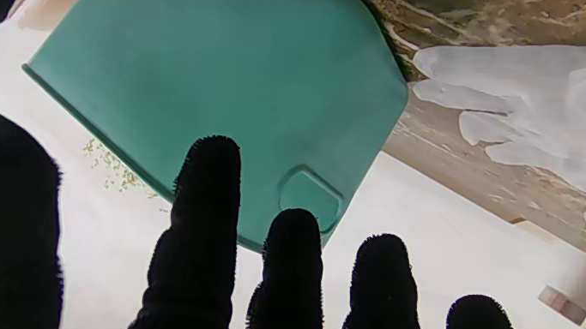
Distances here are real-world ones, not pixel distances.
dist pixel [473, 26] to pixel [450, 134]: 17.5 centimetres
dist pixel [442, 62] to pixel [326, 313]: 40.3 centimetres
dist pixel [482, 66] to pixel [117, 216]: 61.8 centimetres
depth to pixel [442, 62]: 27.7 centimetres
camera depth of pixel [509, 121]: 28.9 centimetres
